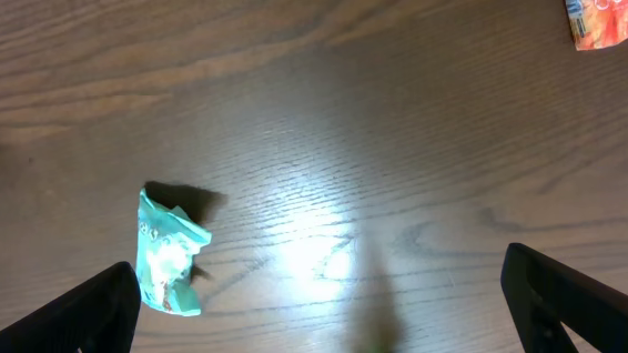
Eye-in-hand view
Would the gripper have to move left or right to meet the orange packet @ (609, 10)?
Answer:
Right.
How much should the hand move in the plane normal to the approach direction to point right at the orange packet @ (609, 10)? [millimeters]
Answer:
207 mm to the right / 57 mm up.
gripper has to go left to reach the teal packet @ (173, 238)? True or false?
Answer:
True.
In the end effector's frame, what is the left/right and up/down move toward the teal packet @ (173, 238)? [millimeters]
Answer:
120 mm to the left / 128 mm down.
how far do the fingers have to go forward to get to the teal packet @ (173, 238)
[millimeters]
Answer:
181 mm.
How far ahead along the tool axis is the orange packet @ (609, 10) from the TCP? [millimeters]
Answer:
196 mm.
